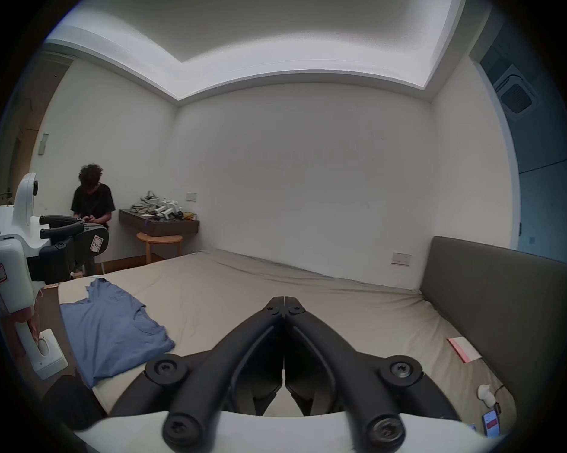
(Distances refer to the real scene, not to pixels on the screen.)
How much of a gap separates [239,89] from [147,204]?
1.752 meters

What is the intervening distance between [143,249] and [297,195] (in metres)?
2.217

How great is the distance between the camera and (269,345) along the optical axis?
73 mm

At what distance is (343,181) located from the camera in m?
1.323

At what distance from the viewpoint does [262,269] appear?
1.305 meters

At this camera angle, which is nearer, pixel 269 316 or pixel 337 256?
pixel 269 316

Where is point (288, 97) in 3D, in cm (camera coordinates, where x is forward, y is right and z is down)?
(141.7, 4.2, -130.6)

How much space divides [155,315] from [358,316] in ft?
3.196

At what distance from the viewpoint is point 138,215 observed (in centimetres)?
132.7

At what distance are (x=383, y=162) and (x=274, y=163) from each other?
0.965 meters

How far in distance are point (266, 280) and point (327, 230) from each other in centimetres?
63.9

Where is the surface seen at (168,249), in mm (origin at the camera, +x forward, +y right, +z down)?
(1865, -1468, 292)

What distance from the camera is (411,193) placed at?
45.39 inches

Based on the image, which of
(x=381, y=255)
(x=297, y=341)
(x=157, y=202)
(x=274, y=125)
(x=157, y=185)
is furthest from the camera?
(x=157, y=185)

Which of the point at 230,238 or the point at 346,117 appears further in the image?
the point at 230,238

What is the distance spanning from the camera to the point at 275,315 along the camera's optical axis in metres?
0.085

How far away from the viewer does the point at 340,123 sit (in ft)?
4.251

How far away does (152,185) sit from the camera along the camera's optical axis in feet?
6.043

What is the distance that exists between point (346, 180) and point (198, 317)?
1.366 metres

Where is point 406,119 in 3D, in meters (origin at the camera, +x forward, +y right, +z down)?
(1.107, 1.133, -0.999)

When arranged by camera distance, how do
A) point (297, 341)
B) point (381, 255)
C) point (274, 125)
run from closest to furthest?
1. point (297, 341)
2. point (381, 255)
3. point (274, 125)

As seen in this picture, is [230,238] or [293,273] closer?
[293,273]

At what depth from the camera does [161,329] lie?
45.1cm
